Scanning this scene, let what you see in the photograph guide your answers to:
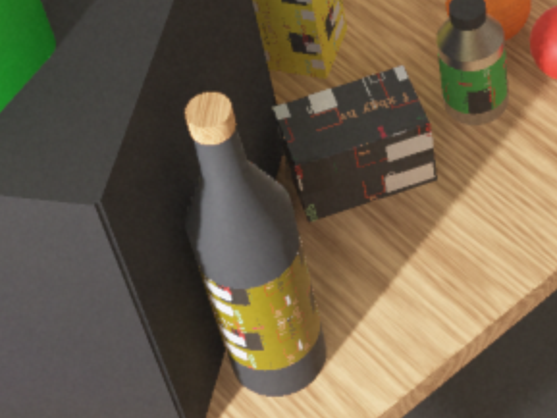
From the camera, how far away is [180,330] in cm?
121.5

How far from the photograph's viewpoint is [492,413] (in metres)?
2.09

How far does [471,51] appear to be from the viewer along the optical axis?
1361mm

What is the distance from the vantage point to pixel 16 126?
1.08m

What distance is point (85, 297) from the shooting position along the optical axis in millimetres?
1129

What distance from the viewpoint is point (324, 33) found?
4.776ft

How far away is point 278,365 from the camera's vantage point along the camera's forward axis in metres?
1.26

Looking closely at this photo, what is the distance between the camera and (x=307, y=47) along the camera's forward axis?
145.7 centimetres

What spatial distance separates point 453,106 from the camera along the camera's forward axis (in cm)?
142.1
